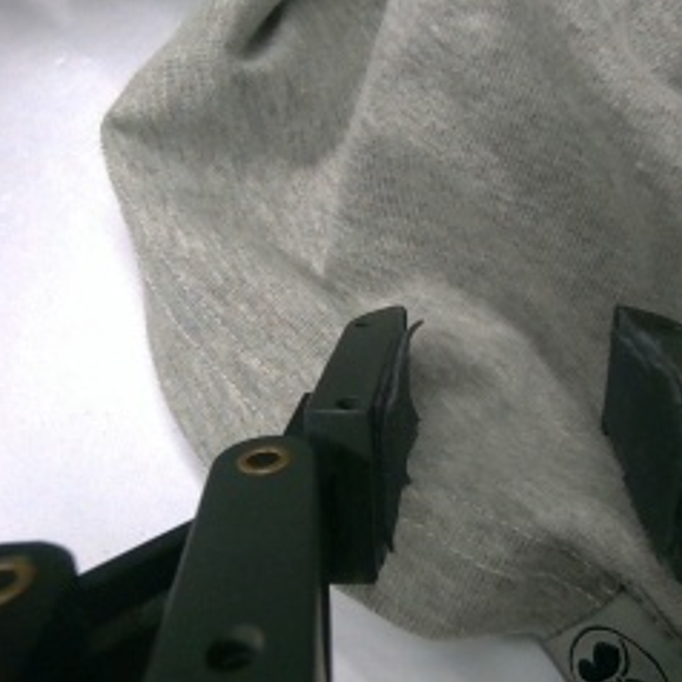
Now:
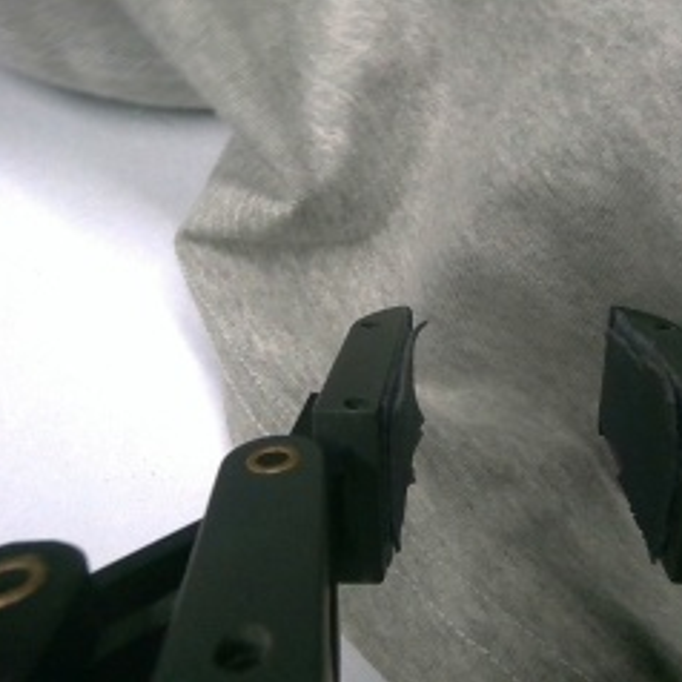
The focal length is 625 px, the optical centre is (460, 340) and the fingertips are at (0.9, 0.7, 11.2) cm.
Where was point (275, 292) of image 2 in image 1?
[205, 194]
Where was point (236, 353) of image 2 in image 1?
[157, 250]
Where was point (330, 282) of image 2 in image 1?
[267, 195]
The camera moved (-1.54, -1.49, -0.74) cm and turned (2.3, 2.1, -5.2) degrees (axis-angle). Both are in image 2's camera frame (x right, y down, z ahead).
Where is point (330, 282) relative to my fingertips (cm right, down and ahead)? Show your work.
Same point in image 1: (267, 195)
Lens distortion: small
Corrected for the turn = (267, 195) rotated by (-2.3, -2.1, 5.2) degrees = (256, 202)
Disparity in y = 202 - 282 = -80 px
Pixels from centre = 202 - 340 = -138 px
Depth = (focal length * move down - pixels from centre * move ahead) / disparity = (625 * (-1.49) - (-138) * (-0.74)) / (-80) = (-931.25 - 102.12) / (-80) = -1033.37 / (-80) = 12.9 cm
Right of the camera = (x - centre x) * depth / focal length = (330 - 460) * 12.9 / 625 = -2.7 cm
Down from the camera = (y - centre y) * depth / focal length = (282 - 340) * 12.9 / 625 = -1.2 cm
From the fingertips = (right, down, depth) - fingertips = (-2.7, -1.2, 12.9) - (0.9, 0.7, 11.2) = (-3.6, -1.9, 1.7) cm
Between the fingers? no
